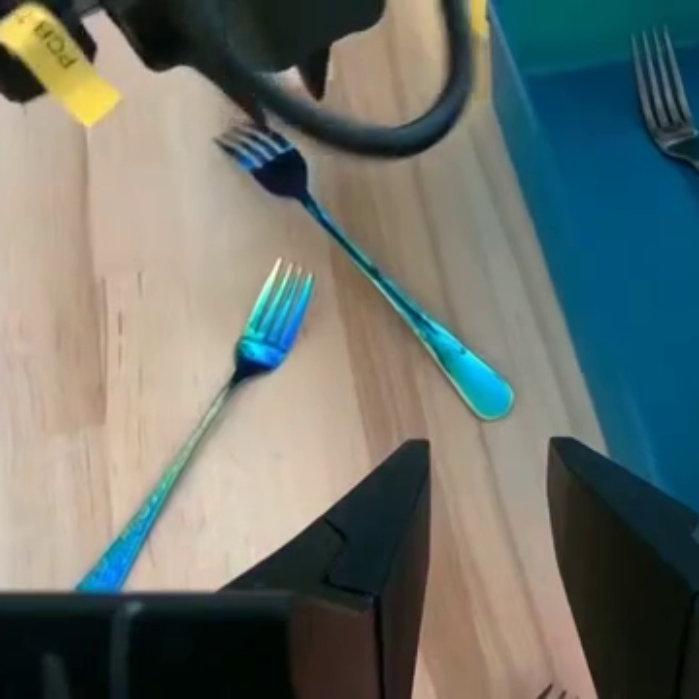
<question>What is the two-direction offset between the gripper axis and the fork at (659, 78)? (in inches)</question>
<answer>Shift 4.2 in right and 3.0 in up.</answer>
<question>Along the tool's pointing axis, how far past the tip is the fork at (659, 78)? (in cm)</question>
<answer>The fork at (659, 78): 26.8 cm.</answer>
